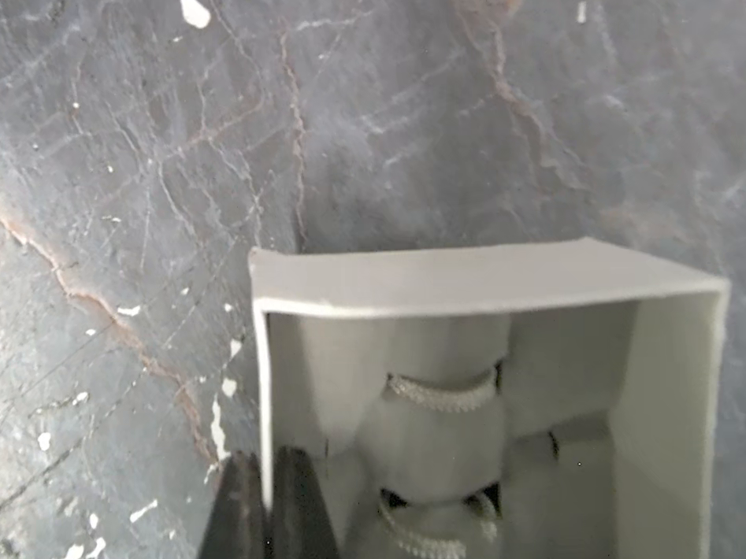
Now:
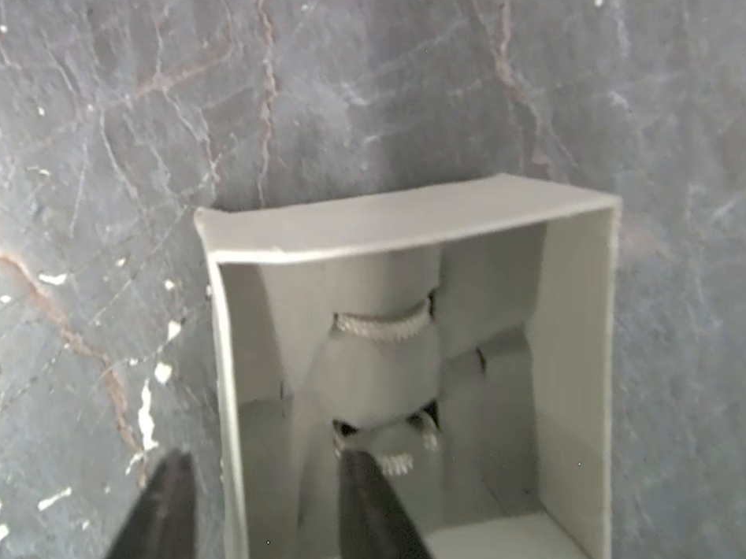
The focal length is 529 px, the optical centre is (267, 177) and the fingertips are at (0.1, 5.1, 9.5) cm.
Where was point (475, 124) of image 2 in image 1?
[483, 138]
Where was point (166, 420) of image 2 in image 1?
[235, 430]
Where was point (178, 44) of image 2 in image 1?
[218, 100]
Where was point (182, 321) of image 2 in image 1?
[242, 339]
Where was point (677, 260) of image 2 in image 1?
[694, 242]
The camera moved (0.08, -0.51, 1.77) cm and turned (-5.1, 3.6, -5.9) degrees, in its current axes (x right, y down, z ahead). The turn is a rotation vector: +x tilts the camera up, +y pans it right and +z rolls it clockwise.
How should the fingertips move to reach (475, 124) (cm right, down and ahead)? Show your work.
Match in image 1: (483, 138)
Lens distortion: small
Without the rotation = (483, 138) rotated by (5.1, -3.6, 5.9) degrees = (452, 112)
Shift in x = 452 - 475 = -23 px
Pixels from centre = 452 - 267 = 185 px
Depth = (focal length * move right - pixels from centre * move ahead) / shift = (529 * 0.08 - 185 * 1.77) / (-23) = (42.32 - 327.45) / (-23) = -285.13 / (-23) = 12.4 cm
Right of the camera = (x - centre x) * depth / focal length = (475 - 267) * 12.4 / 529 = 4.9 cm
Down from the camera = (y - centre y) * depth / focal length = (124 - 177) * 12.4 / 529 = -1.2 cm
Offset = (right, down, depth) - fingertips = (4.9, -1.2, 12.4) - (0.1, 5.1, 9.5) = (4.8, -6.3, 2.9) cm
Between the fingers? no
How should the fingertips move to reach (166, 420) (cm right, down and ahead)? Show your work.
Match in image 1: (235, 430)
Lens distortion: small
Without the rotation = (235, 430) rotated by (5.1, -3.6, 5.9) degrees = (181, 370)
Shift in y = 370 - 420 = -50 px
Pixels from centre = 370 - 177 = 193 px
Depth = (focal length * move down - pixels from centre * move ahead) / shift = (529 * (-0.51) - 193 * 1.77) / (-50) = (-269.79 - 341.61) / (-50) = -611.4 / (-50) = 12.2 cm
Right of the camera: about -2.3 cm
Down from the camera: about 5.2 cm
Offset = (right, down, depth) - fingertips = (-2.3, 5.2, 12.2) - (0.1, 5.1, 9.5) = (-2.4, 0.1, 2.7) cm
Between the fingers? no
